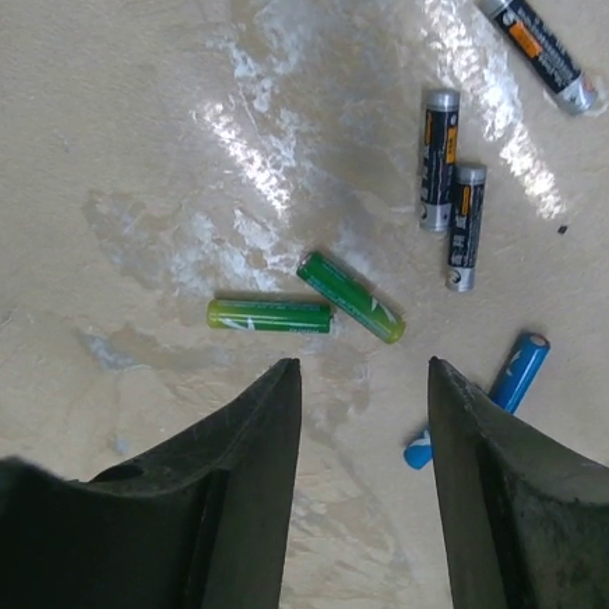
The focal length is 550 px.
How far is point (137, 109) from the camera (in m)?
0.166
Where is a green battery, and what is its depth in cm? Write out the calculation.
Position in the image: (319, 271)
Edges: (303, 260), (401, 334)
Apparent size = √((401 - 303)² + (334 - 260)²) = 123 px
Physical size ≈ 4.3 cm
Distance from the camera = focal length · physical size / apparent size = 550 · 4.3 / 123 = 19.2 cm
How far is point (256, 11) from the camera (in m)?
0.153
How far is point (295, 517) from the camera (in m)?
0.254
